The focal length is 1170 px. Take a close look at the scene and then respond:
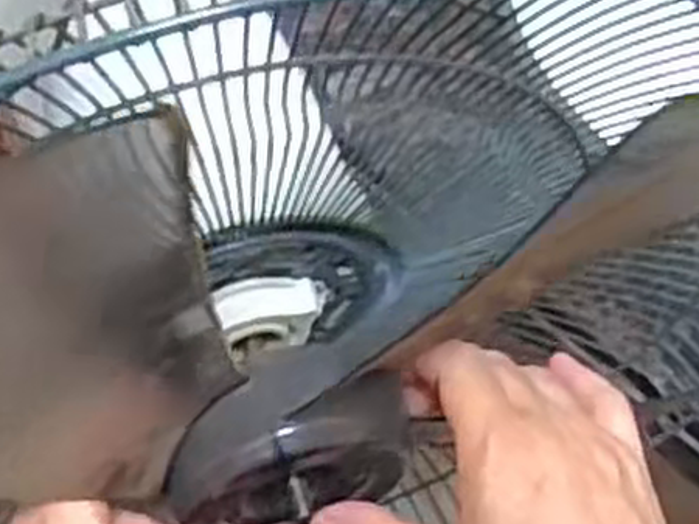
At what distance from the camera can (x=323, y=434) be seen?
384mm

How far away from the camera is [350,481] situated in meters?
0.419

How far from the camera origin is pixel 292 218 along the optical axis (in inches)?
16.00

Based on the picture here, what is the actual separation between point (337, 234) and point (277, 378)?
70 millimetres

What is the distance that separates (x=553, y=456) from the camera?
36.2 cm

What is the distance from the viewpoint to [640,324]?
0.572 metres

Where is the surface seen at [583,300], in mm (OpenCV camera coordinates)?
(116, 19, 580)

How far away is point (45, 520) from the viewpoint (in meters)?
0.354

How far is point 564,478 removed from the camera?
358mm

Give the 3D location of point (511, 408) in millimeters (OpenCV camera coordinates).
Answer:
(52, 46, 374)

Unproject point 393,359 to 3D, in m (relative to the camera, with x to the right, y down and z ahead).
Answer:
(0.015, 0.033, 0.402)

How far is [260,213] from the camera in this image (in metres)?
0.405

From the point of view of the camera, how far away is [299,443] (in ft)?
1.244
